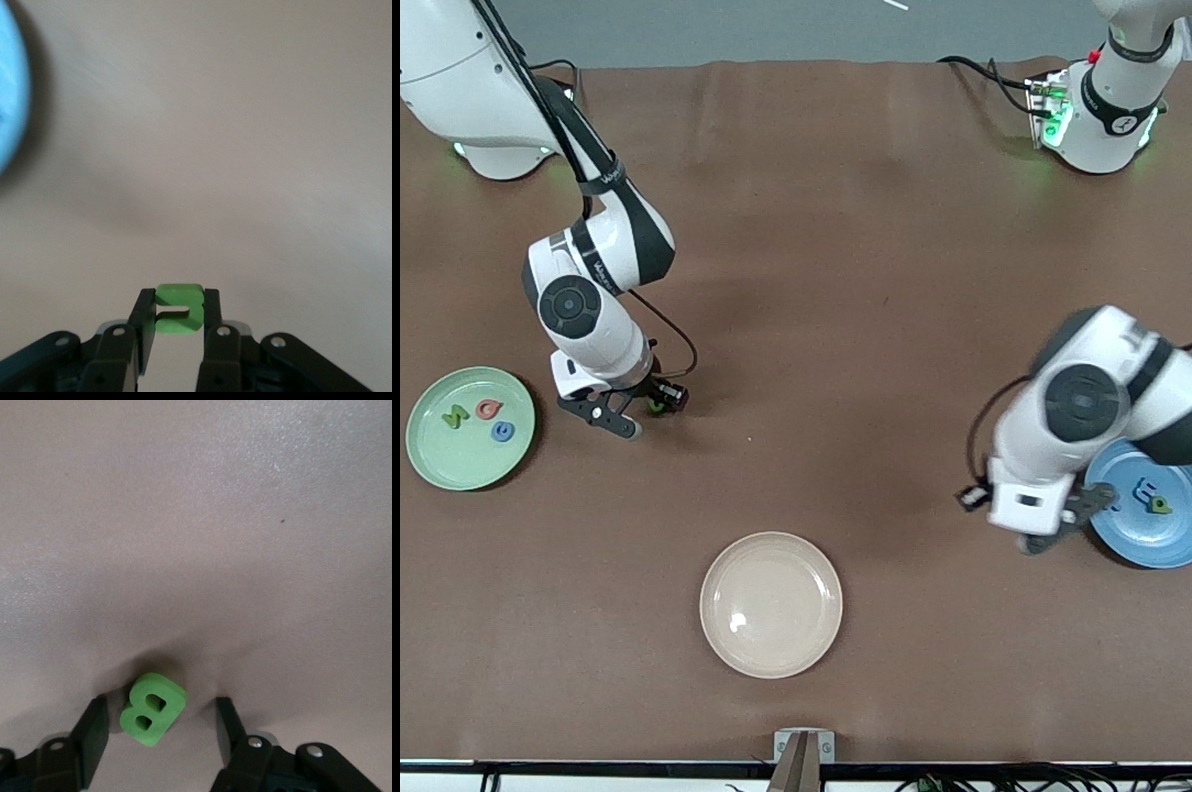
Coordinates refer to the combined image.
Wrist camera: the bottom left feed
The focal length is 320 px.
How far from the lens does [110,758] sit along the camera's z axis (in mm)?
160

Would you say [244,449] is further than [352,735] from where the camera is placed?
No

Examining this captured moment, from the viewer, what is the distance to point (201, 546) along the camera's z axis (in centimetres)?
13.8

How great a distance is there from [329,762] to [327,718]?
58 millimetres

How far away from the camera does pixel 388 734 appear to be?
155 mm

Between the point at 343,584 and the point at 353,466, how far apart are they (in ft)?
0.160

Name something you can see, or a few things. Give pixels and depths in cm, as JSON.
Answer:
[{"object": "table", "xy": [245, 522], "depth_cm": 13.6}]

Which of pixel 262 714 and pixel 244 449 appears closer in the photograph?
pixel 244 449

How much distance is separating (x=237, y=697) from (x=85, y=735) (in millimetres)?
71

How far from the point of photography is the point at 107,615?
144 millimetres

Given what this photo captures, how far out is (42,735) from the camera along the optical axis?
0.157 meters

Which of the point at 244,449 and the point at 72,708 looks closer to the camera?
the point at 244,449

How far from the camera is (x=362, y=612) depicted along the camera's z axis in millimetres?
144

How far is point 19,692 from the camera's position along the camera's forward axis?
15.3cm

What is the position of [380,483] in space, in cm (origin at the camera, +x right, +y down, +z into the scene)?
(7.6, -4.6, 13.3)

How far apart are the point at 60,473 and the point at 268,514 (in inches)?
3.57

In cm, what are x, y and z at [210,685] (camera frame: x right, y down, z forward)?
(0.7, 4.3, 15.1)

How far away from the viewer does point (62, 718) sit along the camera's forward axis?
0.155 meters
